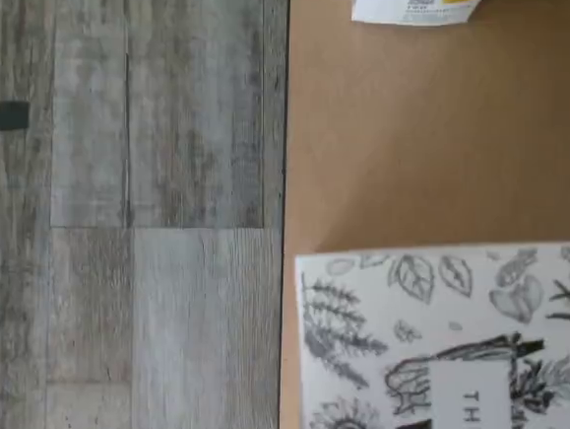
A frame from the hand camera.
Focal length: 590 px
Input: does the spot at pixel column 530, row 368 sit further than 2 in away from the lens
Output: Yes.
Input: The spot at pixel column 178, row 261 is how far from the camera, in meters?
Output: 0.375 m, roughly.
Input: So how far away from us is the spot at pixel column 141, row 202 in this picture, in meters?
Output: The depth is 0.378 m.
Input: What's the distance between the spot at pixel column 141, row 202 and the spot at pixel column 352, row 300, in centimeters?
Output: roughly 28.4 cm
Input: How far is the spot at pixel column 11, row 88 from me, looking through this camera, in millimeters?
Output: Looks like 387 mm.
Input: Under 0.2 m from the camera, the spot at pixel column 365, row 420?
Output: Yes.
